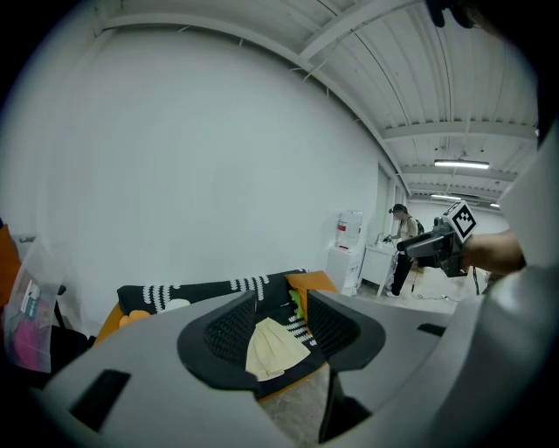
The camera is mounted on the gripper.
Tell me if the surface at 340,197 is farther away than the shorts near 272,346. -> yes
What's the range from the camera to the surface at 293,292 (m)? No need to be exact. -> about 1.09 metres
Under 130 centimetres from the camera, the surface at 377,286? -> no
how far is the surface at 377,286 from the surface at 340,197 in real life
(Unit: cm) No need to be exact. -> about 199 centimetres
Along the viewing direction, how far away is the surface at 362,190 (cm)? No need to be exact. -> about 187 centimetres
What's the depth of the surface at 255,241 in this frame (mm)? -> about 1029 millimetres
